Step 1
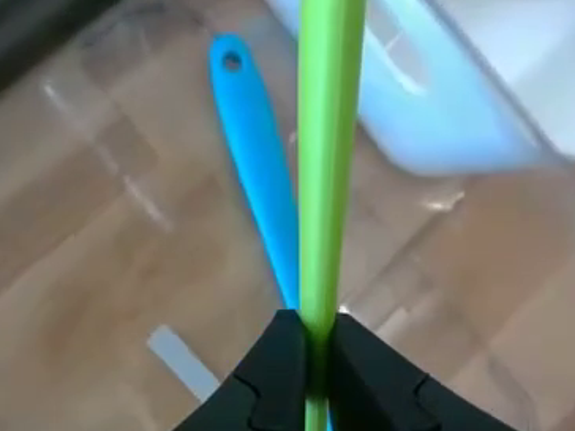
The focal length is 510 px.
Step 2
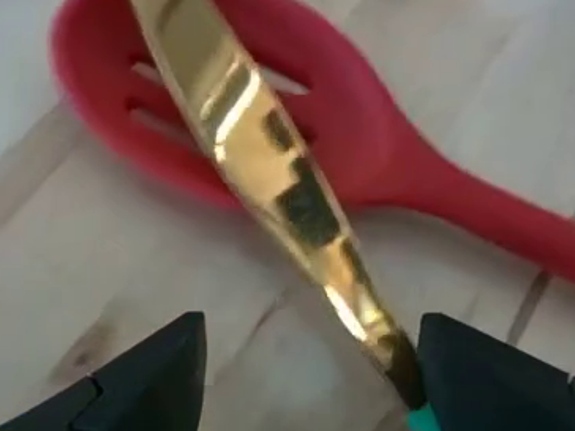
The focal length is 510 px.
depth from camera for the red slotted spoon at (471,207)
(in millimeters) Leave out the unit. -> 123
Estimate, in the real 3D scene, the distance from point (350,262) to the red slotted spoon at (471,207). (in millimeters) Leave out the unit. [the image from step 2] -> 35
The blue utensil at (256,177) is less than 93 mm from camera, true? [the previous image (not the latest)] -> No.
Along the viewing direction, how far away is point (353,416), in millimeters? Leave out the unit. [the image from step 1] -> 77
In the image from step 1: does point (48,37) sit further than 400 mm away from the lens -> No.
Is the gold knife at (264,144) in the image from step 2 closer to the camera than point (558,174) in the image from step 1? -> Yes.
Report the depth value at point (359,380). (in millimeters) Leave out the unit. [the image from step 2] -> 118
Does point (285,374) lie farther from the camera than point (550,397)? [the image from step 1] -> No.
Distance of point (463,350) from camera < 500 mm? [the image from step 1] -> Yes.
